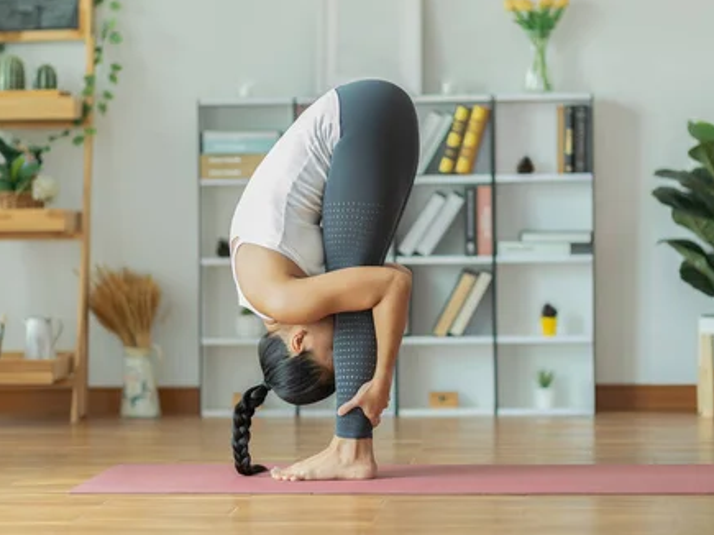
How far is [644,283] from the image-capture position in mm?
6637

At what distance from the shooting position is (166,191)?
672 centimetres

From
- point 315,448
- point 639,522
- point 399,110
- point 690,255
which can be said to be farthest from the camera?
point 690,255

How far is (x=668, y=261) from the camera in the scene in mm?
6637

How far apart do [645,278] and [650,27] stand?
3.54ft

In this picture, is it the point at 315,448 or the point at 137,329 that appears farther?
the point at 137,329

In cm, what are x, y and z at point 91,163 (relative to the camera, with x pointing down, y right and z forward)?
(-45, -114, 658)

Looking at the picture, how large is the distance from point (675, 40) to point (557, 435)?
6.63ft

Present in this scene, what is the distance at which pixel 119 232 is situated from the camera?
6.74 metres

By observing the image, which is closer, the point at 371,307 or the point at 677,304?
the point at 371,307

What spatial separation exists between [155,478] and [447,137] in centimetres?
270

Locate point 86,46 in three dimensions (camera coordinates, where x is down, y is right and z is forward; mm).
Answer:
(-957, -1175, 6663)

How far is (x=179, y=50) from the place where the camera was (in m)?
6.71

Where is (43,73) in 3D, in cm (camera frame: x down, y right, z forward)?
(-82, -132, 647)

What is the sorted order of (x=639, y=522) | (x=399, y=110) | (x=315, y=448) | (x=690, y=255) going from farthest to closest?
(x=690, y=255) → (x=315, y=448) → (x=399, y=110) → (x=639, y=522)

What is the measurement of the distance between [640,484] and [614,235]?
2760 millimetres

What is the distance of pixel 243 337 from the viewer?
258 inches

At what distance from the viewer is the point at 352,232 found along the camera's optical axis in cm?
402

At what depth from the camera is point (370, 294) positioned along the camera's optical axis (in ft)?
13.0

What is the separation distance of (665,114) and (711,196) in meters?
0.48

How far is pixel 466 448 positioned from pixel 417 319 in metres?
1.58

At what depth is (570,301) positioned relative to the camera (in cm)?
661
